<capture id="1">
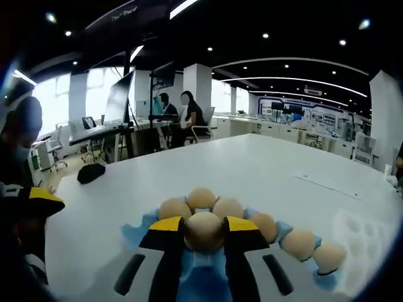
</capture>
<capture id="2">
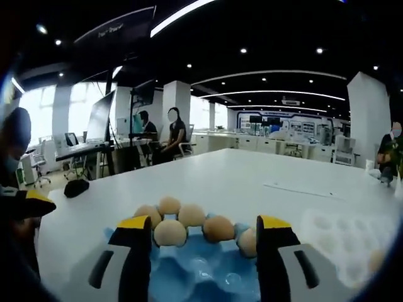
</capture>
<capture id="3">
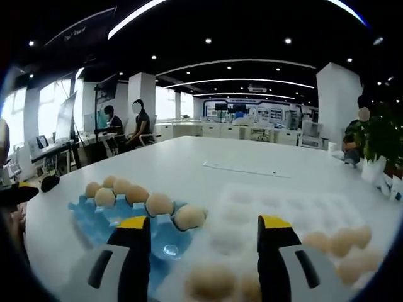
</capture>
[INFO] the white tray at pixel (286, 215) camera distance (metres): 0.160
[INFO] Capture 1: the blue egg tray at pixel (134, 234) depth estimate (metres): 0.128
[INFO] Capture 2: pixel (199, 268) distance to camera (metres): 0.100
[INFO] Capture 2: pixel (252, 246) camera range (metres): 0.114
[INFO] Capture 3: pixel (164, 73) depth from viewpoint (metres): 4.154
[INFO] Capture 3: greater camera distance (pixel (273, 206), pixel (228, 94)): pixel (228, 94)
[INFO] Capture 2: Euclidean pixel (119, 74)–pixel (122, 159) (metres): 3.213
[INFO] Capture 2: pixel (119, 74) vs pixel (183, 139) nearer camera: pixel (183, 139)
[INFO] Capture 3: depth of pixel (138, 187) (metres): 0.198
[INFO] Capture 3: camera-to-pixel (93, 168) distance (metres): 0.405
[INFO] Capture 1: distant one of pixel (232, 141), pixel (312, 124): pixel (312, 124)
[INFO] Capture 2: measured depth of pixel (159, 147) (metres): 2.411
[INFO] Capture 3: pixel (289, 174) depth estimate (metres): 0.376
